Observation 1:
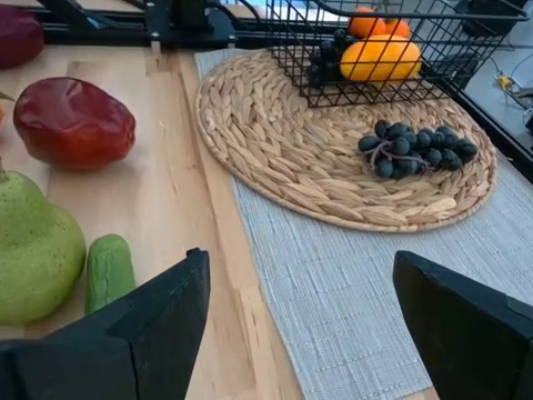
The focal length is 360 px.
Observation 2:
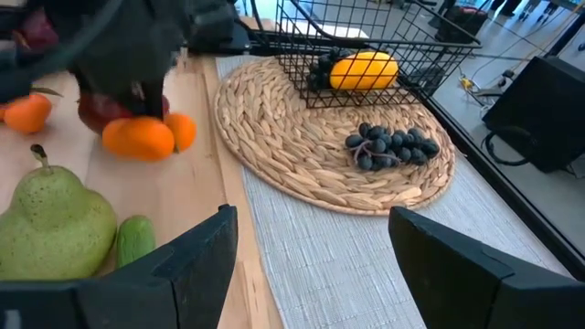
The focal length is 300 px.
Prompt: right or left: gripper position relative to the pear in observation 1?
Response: right

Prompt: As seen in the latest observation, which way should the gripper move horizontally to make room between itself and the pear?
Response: right

